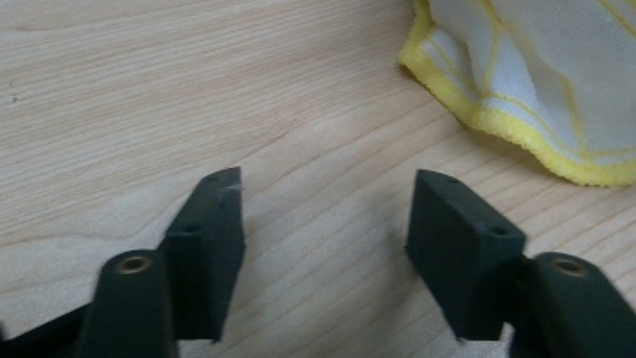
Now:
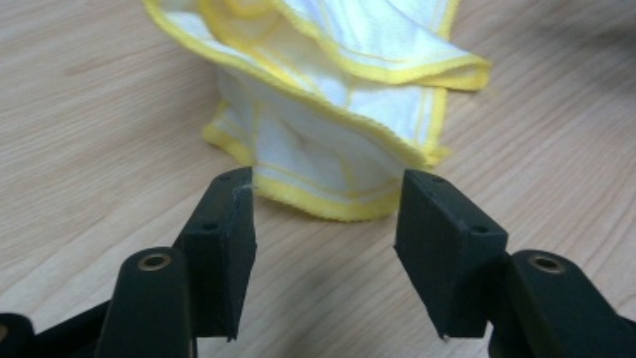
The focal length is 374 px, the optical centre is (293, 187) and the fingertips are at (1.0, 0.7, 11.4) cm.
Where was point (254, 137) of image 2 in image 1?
[490, 64]
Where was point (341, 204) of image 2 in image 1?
[574, 162]
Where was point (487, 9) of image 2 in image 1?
out of view
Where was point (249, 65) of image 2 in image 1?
out of view
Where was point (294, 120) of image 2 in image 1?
[548, 47]
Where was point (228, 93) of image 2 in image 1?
[447, 11]
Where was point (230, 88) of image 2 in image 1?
[452, 4]
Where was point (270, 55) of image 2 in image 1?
out of view
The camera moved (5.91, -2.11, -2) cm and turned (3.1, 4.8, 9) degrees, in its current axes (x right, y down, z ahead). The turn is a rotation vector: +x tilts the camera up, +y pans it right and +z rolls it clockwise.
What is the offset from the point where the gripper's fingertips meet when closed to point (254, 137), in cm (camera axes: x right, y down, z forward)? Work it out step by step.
In image 1: (490, 64)
Lens distortion: small
With the camera's turn undone = (490, 64) rotated by (-3.1, -4.8, -9) degrees = (430, 65)
Parallax in x = 430 - 254 = 176 px
Pixels from centre = 430 - 293 = 137 px
Depth = (focal length * move right - pixels from centre * move ahead) / parallax = (374 * 5.91 - 137 * (-2)) / 176 = (2210.34 - (-274)) / 176 = 2484.34 / 176 = 14.1 cm
Right of the camera = (x - centre x) * depth / focal length = (254 - 293) * 14.1 / 374 = -1.5 cm
Down from the camera = (y - centre y) * depth / focal length = (137 - 187) * 14.1 / 374 = -1.9 cm
Offset = (right, down, depth) - fingertips = (-1.5, -1.9, 14.1) - (1.0, 0.7, 11.4) = (-2.5, -2.6, 2.7) cm
Between the fingers? no
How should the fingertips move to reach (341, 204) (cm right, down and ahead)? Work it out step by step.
In image 1: (574, 162)
Lens distortion: small
With the camera's turn undone = (574, 162) rotated by (-3.1, -4.8, -9) degrees = (521, 144)
Parallax in x = 521 - 341 = 180 px
Pixels from centre = 521 - 293 = 228 px
Depth = (focal length * move right - pixels from centre * move ahead) / parallax = (374 * 5.91 - 228 * (-2)) / 180 = (2210.34 - (-456)) / 180 = 2666.34 / 180 = 14.8 cm
Right of the camera = (x - centre x) * depth / focal length = (341 - 293) * 14.8 / 374 = 1.9 cm
Down from the camera = (y - centre y) * depth / focal length = (204 - 187) * 14.8 / 374 = 0.7 cm
Offset = (right, down, depth) - fingertips = (1.9, 0.7, 14.8) - (1.0, 0.7, 11.4) = (0.9, 0.0, 3.4) cm
Between the fingers? no
